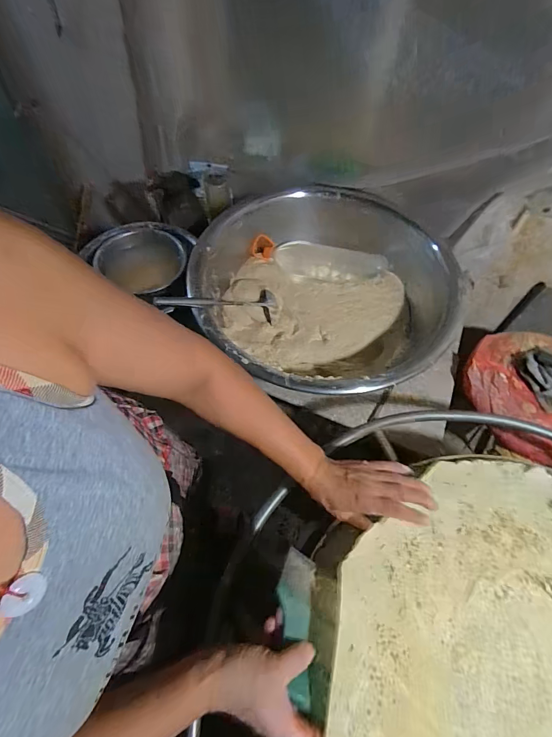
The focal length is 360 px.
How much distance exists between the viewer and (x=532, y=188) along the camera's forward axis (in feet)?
2.540

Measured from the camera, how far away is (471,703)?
0.422 meters

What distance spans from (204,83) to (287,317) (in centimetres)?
61.1

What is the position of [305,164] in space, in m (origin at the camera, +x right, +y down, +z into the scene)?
(0.083, -0.580, 1.014)

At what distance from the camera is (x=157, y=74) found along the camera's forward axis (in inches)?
34.69

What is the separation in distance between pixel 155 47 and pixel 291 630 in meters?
1.157

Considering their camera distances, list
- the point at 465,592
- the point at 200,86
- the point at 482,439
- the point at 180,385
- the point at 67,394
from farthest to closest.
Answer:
the point at 200,86
the point at 482,439
the point at 465,592
the point at 180,385
the point at 67,394

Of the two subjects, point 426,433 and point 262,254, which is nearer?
point 426,433

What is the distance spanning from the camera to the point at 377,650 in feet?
1.317

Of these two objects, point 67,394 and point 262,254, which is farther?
point 262,254

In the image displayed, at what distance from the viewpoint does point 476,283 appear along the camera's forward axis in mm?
1027

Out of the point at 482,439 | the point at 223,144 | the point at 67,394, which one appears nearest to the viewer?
the point at 67,394

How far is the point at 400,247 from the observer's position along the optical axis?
0.962 meters

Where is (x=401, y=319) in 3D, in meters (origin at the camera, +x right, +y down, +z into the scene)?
(0.314, -0.122, 0.903)

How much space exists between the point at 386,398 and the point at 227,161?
810 millimetres

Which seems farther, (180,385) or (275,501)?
(275,501)

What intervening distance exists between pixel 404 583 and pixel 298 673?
172mm

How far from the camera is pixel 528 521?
0.526 m

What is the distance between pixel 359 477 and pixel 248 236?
0.759 meters

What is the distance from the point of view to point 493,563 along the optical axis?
1.621 feet

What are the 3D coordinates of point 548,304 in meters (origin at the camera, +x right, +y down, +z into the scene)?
(0.726, -0.172, 0.958)

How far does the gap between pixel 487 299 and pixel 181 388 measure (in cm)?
99.0

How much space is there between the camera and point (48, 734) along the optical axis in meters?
0.227
